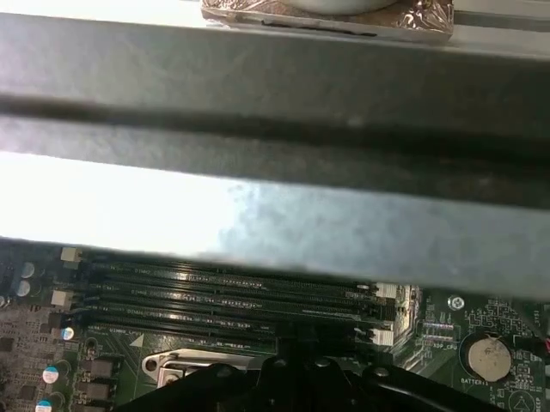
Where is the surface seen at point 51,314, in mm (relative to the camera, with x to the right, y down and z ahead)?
(-115, 54, 173)

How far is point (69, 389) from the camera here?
0.550 ft

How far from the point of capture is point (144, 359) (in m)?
0.168

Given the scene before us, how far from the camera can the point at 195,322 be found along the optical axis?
0.171 metres

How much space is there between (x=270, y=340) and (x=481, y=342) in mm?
102

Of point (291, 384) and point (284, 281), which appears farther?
point (284, 281)

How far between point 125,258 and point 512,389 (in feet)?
0.667

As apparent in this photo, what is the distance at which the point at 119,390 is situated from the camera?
6.57 inches

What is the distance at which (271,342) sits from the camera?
0.166m

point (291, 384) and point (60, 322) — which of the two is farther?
point (60, 322)

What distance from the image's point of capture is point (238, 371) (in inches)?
4.14

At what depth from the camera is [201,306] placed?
17.2 cm

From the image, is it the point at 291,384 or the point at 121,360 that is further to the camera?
the point at 121,360

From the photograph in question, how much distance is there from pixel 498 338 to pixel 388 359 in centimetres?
5.3

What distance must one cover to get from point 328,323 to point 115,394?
0.112 metres

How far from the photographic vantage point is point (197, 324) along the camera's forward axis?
17.1 cm

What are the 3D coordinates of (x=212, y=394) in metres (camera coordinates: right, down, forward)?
(-0.017, 0.052, 0.094)

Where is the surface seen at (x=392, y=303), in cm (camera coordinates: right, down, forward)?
(5.9, 4.7, 16.9)

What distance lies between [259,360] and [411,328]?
0.077m

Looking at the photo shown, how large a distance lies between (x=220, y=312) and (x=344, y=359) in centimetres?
6.5

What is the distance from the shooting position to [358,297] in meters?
0.169
